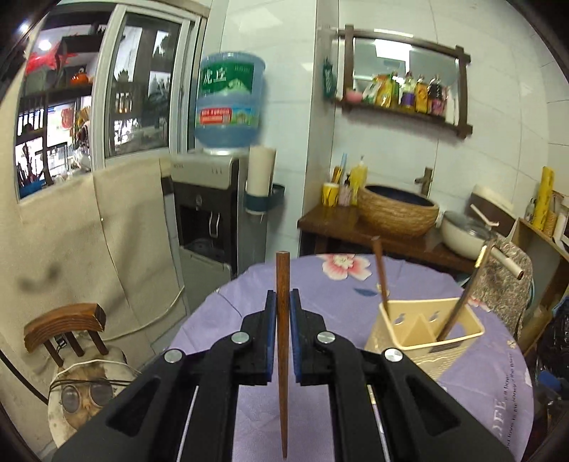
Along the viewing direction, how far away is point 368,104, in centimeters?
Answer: 89.0 centimeters
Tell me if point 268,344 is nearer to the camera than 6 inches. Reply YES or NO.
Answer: YES
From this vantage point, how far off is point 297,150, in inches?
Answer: 33.1 inches
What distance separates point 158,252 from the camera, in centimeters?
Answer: 84.7 centimeters
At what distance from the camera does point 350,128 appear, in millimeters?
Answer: 1060 millimeters
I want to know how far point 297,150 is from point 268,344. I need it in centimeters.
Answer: 86.8 centimeters
